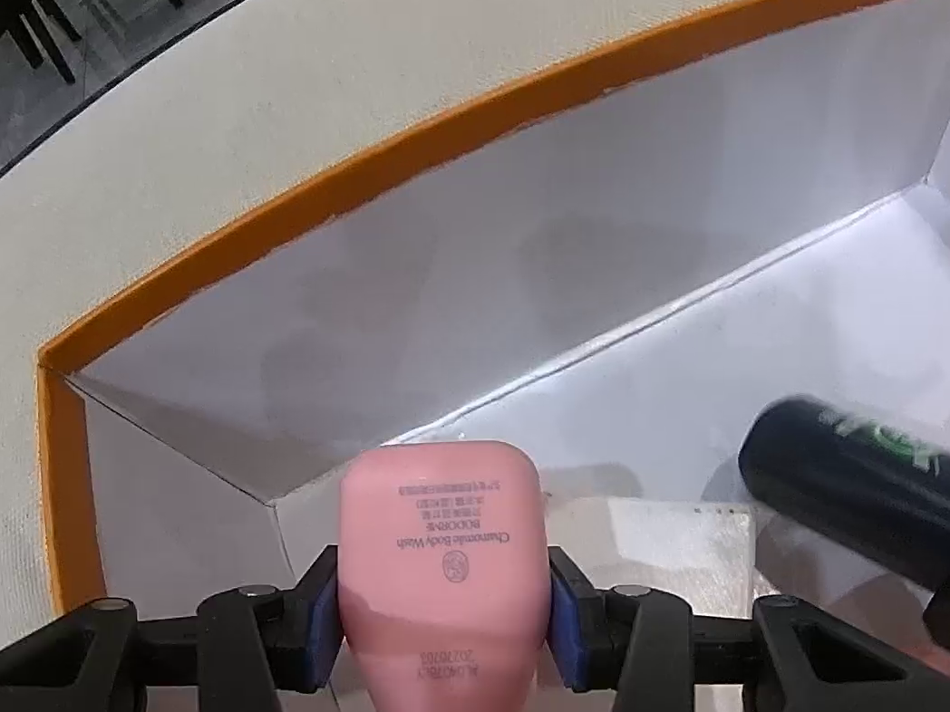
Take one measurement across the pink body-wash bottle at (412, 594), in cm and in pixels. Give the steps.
True size ~ 3.9 cm
Edges: (337, 594), (549, 594)
Size in pixels = 549 - 337 = 212 px
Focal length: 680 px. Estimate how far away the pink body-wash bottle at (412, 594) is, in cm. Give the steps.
Distance = focal length * true size / size in pixels = 680 * 3.9 / 212 = 12.5 cm
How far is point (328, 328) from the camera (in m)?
0.169
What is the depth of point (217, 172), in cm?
26.2
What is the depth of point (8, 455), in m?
0.254
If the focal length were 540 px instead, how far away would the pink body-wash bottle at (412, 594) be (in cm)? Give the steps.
Distance = focal length * true size / size in pixels = 540 * 3.9 / 212 = 9.9 cm
